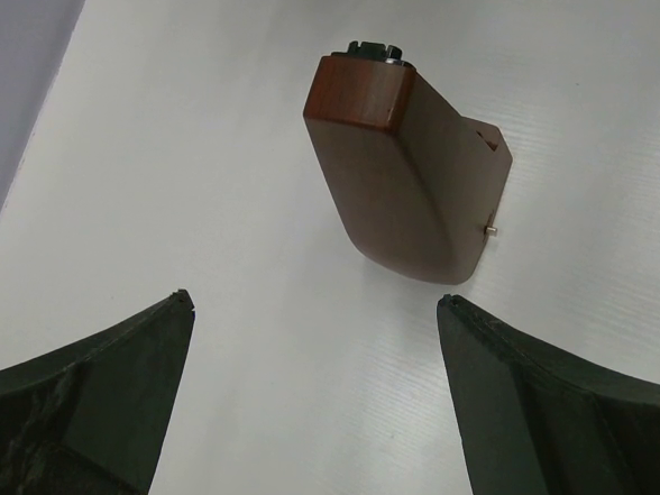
Operator: which is deeper the spot at pixel (x=465, y=473) or the spot at pixel (x=104, y=104)
Use a full sentence.
Robot: Of the spot at pixel (x=465, y=473) and the spot at pixel (x=104, y=104), the camera is farther from the spot at pixel (x=104, y=104).
Operator: For my depth test, please say which of the spot at pixel (x=414, y=210) and the spot at pixel (x=78, y=137) is the farther object. Use a full sentence.
Robot: Between the spot at pixel (x=414, y=210) and the spot at pixel (x=78, y=137), the one lying at greater depth is the spot at pixel (x=78, y=137).
Operator: please estimate depth for the spot at pixel (x=82, y=378)
Use a full sentence.
Robot: The spot at pixel (x=82, y=378) lies at roughly 8.4 cm from the camera.
Operator: How far apart are the spot at pixel (x=465, y=473) and the spot at pixel (x=81, y=134) in real space, point to point? Use a full sentence.
Robot: From the spot at pixel (x=465, y=473) to the spot at pixel (x=81, y=134) it is 50.1 cm.
